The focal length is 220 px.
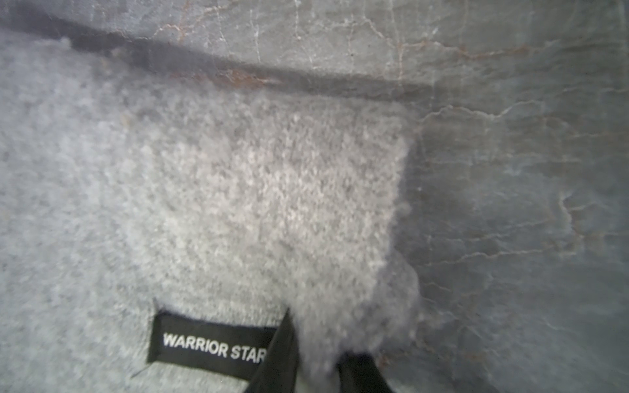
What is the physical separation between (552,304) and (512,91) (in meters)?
0.076

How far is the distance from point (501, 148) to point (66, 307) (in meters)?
0.198

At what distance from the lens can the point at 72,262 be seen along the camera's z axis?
0.099 meters

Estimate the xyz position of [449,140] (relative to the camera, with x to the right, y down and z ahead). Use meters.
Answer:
(0.055, -0.020, 0.090)

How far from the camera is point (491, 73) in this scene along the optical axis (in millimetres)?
86

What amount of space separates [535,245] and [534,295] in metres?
0.018

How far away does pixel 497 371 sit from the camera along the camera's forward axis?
87mm

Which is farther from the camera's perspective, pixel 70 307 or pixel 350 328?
pixel 70 307

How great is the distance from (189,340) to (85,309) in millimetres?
53

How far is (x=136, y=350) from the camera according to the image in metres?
0.097

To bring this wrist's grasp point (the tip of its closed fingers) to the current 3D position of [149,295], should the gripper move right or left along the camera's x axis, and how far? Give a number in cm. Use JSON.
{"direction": "left", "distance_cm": 7.0}

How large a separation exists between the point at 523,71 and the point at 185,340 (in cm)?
16.6

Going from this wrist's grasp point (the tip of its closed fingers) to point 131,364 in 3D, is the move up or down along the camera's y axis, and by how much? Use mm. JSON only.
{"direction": "down", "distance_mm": 20}

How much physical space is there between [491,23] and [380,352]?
0.442 feet

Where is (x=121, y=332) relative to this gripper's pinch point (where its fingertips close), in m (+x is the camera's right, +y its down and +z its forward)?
(-0.086, 0.007, 0.002)

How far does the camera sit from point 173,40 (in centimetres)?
12.2

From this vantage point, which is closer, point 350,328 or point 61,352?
point 350,328

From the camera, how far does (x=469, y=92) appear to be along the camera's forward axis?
0.088 meters

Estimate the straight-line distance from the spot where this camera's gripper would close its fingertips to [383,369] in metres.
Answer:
0.039

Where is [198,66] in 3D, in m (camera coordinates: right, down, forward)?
(-0.062, -0.063, 0.118)

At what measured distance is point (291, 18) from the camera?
10.6 cm

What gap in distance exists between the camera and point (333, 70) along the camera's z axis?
0.101 meters

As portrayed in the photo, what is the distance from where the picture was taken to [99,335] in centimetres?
9.9

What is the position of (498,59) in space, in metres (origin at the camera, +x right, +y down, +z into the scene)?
(0.072, -0.048, 0.085)
